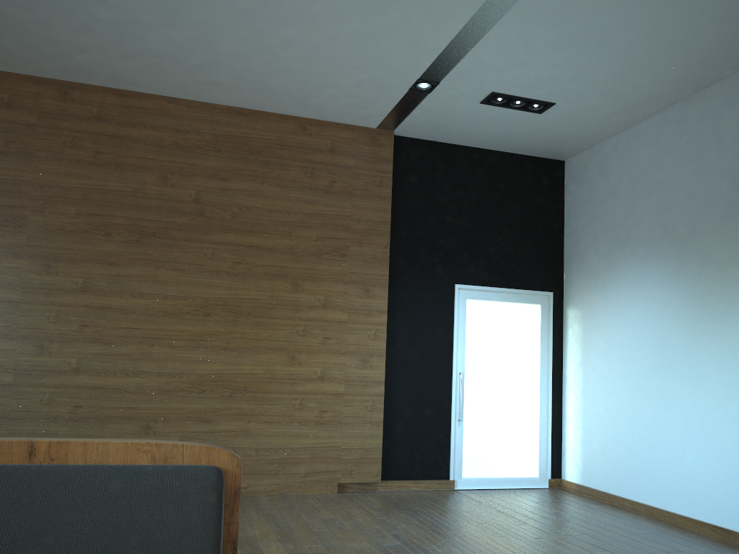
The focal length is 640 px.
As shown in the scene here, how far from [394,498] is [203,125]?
4018 millimetres

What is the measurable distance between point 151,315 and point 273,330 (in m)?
1.12

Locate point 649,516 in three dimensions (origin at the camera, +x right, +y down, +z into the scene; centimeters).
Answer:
(250, 187, 571)

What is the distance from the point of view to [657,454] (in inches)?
224

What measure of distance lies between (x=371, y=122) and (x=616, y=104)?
234cm

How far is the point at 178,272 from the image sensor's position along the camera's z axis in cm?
596

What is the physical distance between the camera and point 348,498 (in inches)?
237

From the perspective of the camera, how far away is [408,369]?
665 cm

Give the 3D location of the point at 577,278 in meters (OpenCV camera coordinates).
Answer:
(2.29, -0.30, 7.03)

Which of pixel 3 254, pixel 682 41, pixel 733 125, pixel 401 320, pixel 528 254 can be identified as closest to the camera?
pixel 682 41

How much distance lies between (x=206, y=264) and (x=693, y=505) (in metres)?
4.75

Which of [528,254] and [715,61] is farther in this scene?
[528,254]

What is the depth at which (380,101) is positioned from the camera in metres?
5.98

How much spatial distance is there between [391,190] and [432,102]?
1.04m

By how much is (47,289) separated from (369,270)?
2.97 meters

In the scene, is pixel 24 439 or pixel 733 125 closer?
pixel 24 439

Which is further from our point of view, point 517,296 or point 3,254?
point 517,296

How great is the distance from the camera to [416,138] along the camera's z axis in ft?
22.6

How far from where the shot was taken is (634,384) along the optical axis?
605 cm

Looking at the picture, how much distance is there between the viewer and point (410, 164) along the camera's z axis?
6845 mm

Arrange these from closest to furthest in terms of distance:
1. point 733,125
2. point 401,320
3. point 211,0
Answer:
1. point 211,0
2. point 733,125
3. point 401,320

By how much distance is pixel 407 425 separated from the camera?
6591mm

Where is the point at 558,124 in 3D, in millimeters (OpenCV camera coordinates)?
(1878, -1813, 6360)
